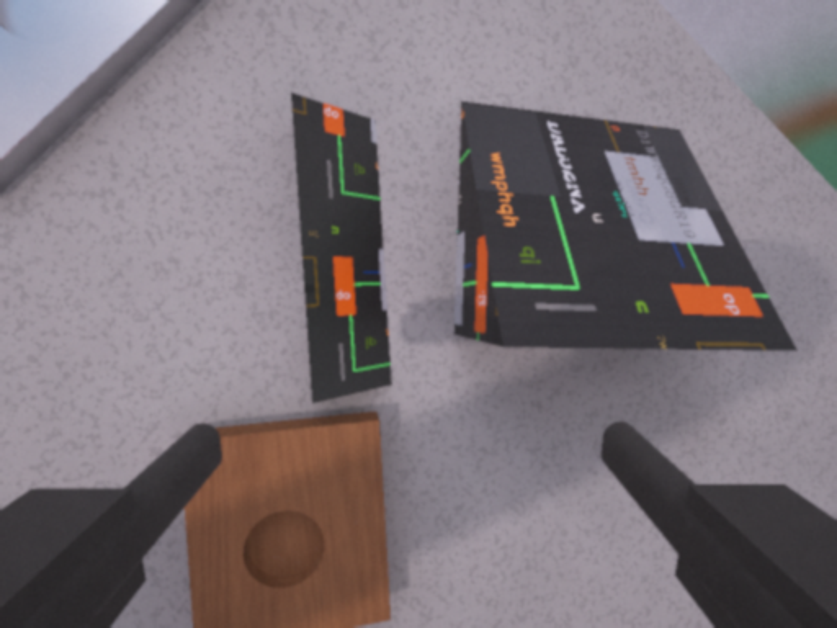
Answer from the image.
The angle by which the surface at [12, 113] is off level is 0 degrees.
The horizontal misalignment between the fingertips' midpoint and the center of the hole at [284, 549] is 4in.
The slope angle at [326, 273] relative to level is 32 degrees.
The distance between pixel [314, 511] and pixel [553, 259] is 7in.
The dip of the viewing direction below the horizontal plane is 79 degrees.
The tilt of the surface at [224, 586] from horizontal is 0 degrees.
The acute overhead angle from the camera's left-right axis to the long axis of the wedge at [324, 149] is 87 degrees.
